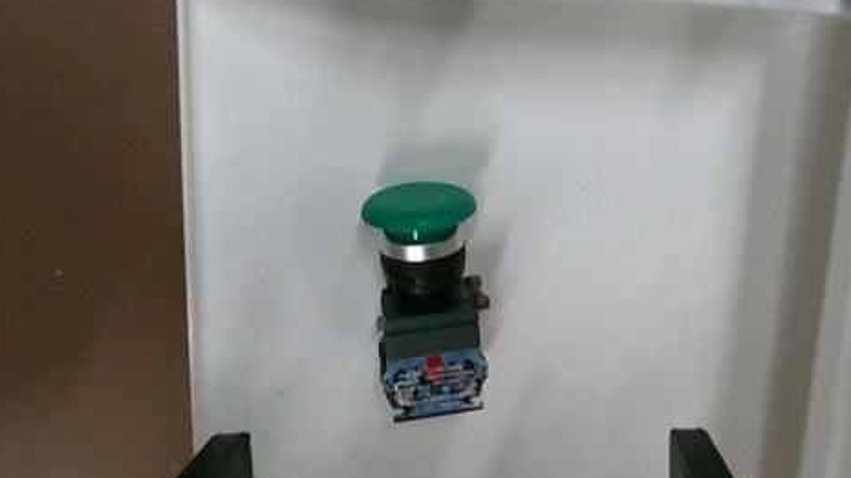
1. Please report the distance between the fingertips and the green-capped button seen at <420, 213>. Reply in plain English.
It's 83 millimeters.
